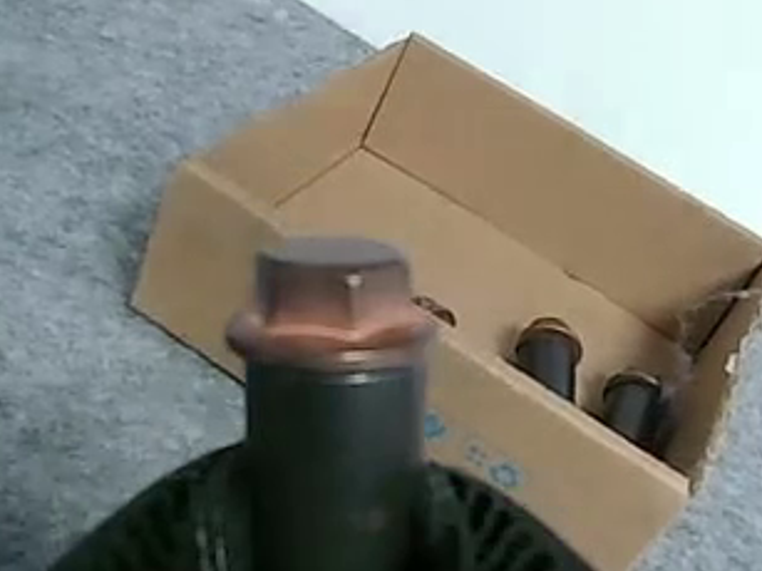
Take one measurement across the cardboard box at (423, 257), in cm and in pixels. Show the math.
Real span ≈ 15.3 cm
Edge pixels: (219, 147), (723, 420)
Span in pixels = √((723 − 219)² + (420 − 147)²) = 573 px
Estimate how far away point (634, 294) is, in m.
0.404
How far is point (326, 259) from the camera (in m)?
0.112
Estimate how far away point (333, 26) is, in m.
0.508
